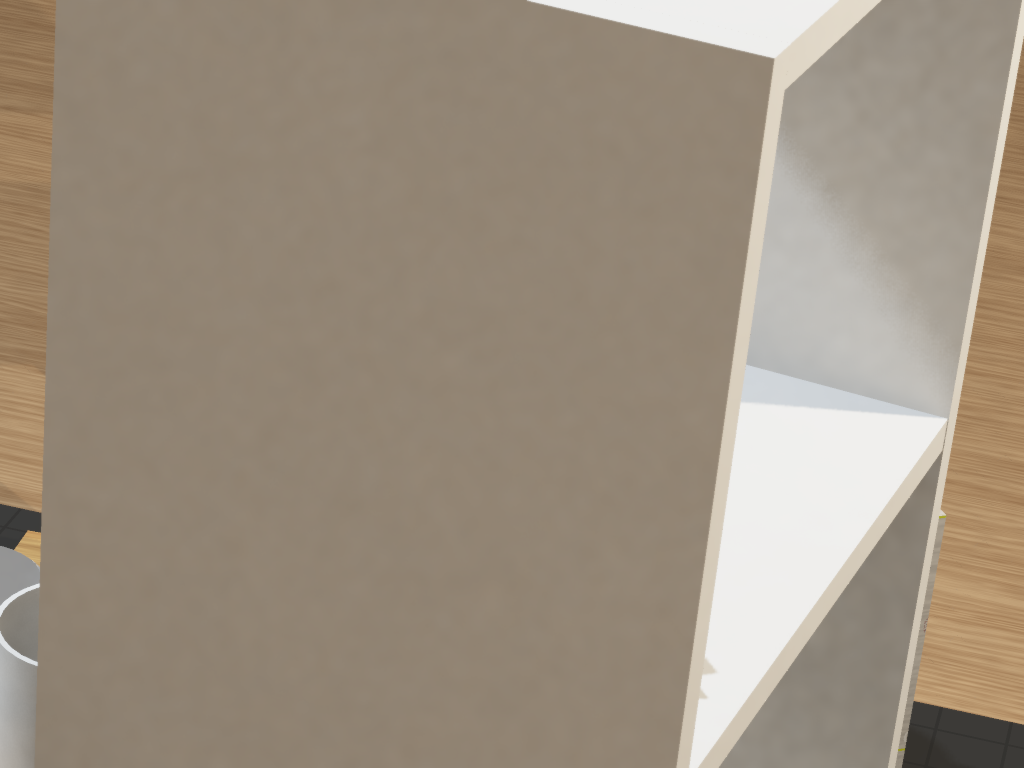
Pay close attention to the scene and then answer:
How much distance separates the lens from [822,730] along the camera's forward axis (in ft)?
4.864

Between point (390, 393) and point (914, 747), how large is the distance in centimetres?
70.8

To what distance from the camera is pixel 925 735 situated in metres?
1.717

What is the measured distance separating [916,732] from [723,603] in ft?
1.712

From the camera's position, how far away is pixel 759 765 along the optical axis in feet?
4.937

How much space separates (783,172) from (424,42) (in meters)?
0.390

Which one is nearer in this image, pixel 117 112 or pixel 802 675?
pixel 117 112

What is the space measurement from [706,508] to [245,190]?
0.632 ft

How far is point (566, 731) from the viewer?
1.102 m

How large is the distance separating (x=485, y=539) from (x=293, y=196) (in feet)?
0.450

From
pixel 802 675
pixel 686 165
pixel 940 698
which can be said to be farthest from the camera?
pixel 940 698

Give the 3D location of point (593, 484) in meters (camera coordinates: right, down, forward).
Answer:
(0.028, 0.034, 1.058)

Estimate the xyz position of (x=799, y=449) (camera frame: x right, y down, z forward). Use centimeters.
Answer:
(12.5, 2.9, 135.2)

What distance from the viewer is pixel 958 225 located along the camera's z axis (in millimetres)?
1355

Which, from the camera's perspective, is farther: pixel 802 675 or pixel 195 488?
pixel 802 675

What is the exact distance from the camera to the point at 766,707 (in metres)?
1.490

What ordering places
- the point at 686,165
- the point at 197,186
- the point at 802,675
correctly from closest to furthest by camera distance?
the point at 686,165 < the point at 197,186 < the point at 802,675

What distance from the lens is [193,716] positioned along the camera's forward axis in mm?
1169

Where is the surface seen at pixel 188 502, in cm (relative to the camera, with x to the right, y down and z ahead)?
(-11.8, 4.3, 113.1)

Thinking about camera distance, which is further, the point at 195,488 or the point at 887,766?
the point at 887,766

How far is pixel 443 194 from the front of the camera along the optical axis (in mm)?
1038

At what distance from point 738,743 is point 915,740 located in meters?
0.236

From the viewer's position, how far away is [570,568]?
1.075 metres
